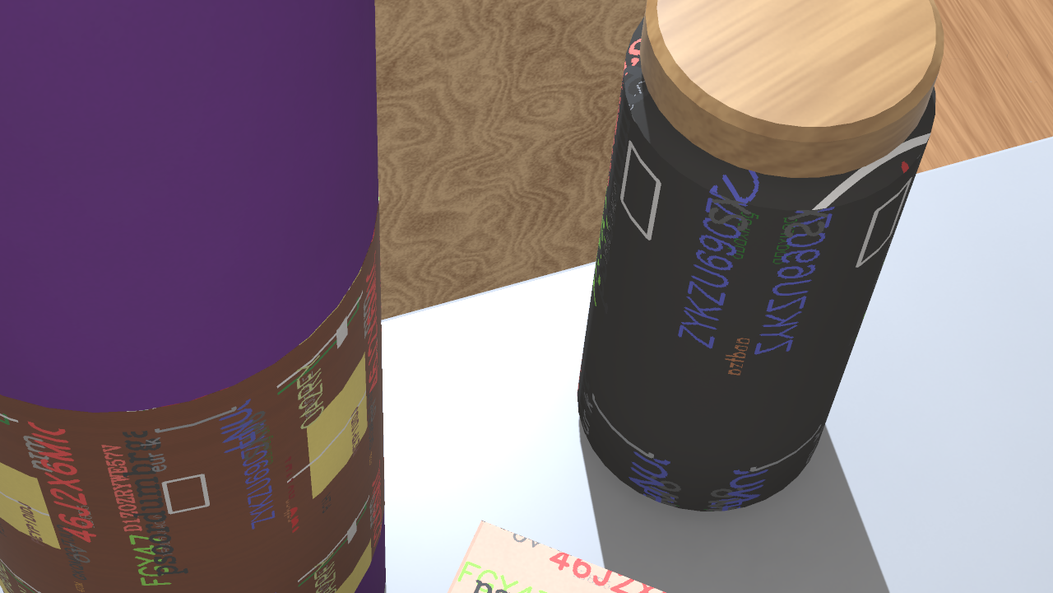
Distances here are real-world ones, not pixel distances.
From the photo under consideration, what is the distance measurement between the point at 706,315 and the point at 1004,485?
12.8cm

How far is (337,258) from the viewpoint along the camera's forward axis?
1.043 ft

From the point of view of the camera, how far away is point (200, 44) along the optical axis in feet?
0.830

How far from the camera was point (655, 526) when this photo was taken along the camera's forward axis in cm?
48.2

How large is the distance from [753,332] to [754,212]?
0.042 metres

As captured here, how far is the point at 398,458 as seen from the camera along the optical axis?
0.489m

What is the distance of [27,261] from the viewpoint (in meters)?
0.279

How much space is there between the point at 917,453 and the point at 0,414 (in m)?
0.257

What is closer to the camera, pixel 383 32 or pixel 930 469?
pixel 930 469

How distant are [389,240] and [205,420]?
805mm

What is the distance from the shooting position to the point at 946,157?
1444 mm

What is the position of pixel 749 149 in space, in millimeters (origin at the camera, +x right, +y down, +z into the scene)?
(42, -28, 364)

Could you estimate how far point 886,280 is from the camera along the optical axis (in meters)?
0.527

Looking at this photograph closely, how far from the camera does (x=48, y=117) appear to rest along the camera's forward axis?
0.252 metres

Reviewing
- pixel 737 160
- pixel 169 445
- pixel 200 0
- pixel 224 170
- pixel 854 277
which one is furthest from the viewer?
pixel 854 277

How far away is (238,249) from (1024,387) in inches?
11.09

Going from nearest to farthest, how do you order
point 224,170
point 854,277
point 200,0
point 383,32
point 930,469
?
point 200,0 < point 224,170 < point 854,277 < point 930,469 < point 383,32

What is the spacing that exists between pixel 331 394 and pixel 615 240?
9.3 centimetres

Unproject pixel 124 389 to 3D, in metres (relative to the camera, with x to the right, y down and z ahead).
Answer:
(-0.064, 0.015, 0.309)

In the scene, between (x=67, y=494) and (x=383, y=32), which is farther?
(x=383, y=32)

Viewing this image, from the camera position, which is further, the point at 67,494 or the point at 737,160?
the point at 737,160

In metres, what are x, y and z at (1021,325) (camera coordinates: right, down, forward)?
(0.133, 0.008, 0.521)

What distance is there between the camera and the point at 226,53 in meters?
0.256
